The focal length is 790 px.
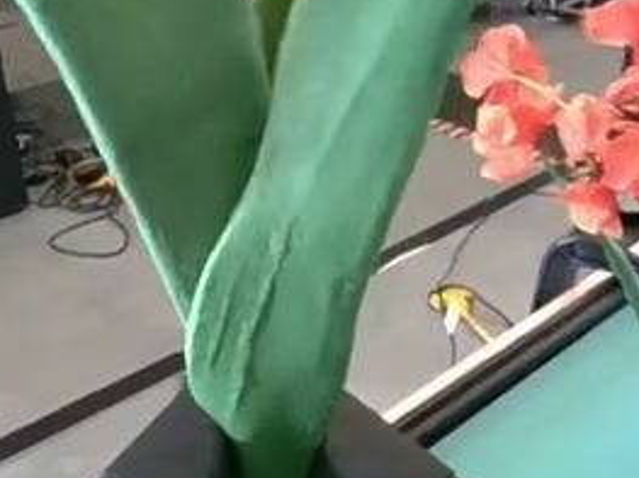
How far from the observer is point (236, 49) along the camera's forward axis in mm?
85

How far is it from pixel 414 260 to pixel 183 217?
2.265 m

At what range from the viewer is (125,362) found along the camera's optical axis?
1.891m

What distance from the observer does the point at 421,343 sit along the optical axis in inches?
78.91

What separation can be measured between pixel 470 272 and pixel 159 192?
2.238 metres

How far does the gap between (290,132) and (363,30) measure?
0.012 metres

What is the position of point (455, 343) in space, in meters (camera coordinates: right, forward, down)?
(0.318, 1.975, 0.254)

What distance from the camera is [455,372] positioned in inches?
21.77

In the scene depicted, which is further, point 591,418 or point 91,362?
point 91,362

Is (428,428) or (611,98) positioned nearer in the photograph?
(611,98)

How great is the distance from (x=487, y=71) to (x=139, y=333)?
5.886 ft

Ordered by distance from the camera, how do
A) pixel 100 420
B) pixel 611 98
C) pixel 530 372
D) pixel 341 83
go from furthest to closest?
pixel 100 420 > pixel 530 372 > pixel 611 98 > pixel 341 83

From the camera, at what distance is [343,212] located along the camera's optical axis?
3.23 inches

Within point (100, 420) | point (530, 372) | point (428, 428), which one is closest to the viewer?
point (428, 428)

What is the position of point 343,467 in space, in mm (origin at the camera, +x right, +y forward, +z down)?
(2, 79, 23)

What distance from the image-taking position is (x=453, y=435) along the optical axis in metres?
0.517

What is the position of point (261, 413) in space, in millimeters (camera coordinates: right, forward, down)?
(-7, 88, 20)

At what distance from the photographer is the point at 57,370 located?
1.866 metres

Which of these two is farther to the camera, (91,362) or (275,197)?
(91,362)

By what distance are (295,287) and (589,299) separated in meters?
0.584

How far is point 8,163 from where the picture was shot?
97.99 inches

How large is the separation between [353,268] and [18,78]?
12.043ft

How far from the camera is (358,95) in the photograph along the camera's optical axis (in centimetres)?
7.9
